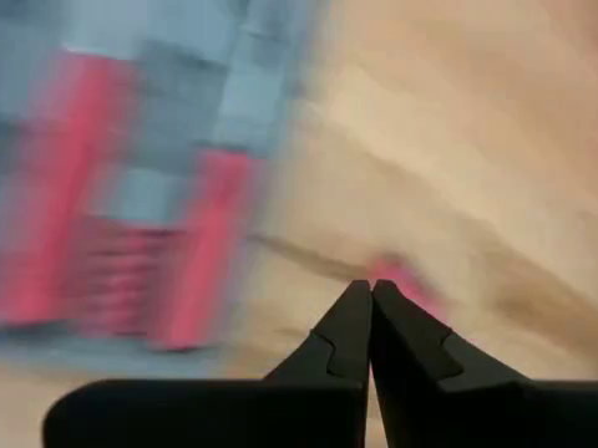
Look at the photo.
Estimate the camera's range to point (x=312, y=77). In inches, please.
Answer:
7.7 inches
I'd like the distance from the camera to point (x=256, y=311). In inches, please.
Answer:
8.1 inches
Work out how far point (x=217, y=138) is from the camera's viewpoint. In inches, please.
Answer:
7.0 inches
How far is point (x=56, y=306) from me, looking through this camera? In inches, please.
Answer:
6.9 inches
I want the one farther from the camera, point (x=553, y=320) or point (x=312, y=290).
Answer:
point (x=553, y=320)
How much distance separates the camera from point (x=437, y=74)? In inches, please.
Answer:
8.3 inches
